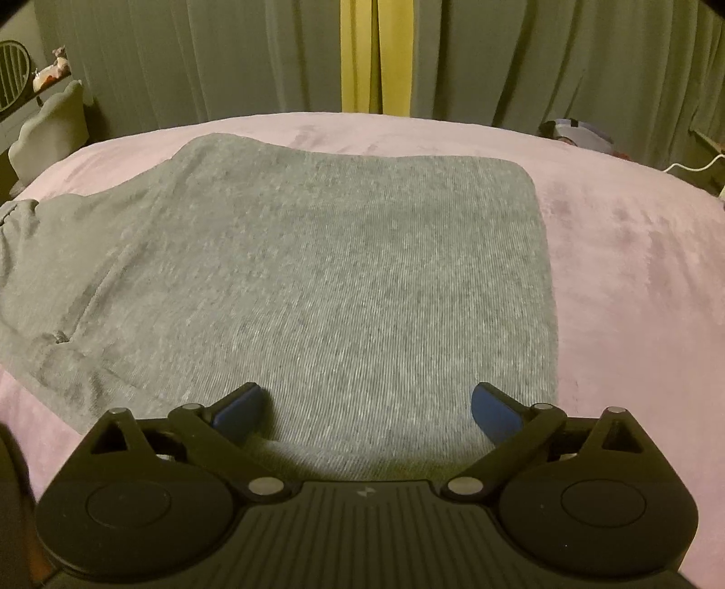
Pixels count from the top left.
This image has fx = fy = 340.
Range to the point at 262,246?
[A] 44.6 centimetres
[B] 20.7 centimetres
B

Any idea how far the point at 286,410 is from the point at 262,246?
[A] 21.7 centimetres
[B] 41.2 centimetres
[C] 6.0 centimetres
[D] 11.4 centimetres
D

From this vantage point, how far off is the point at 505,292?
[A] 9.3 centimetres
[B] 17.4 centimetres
B

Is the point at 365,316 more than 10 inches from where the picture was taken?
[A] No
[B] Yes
A

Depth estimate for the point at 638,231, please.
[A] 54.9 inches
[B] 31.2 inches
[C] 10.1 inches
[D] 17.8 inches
C

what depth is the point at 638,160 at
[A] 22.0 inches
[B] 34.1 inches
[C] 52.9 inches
B

